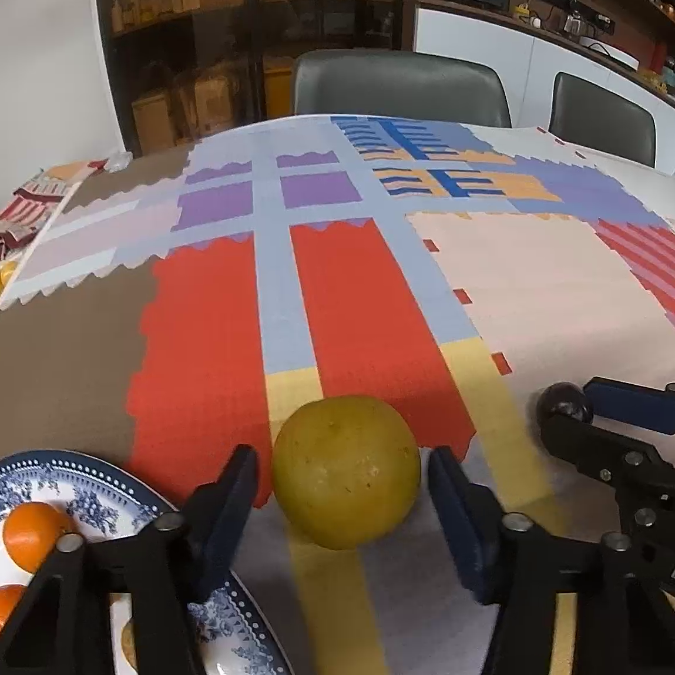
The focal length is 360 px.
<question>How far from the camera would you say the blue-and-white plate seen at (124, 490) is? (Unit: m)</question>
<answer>0.115 meters</answer>
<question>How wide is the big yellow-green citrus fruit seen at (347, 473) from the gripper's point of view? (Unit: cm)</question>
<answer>4.4 centimeters</answer>
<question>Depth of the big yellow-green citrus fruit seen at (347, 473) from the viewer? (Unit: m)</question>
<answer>0.093 meters</answer>
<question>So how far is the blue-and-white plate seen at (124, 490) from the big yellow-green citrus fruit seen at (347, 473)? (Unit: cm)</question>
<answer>9.0 centimeters</answer>
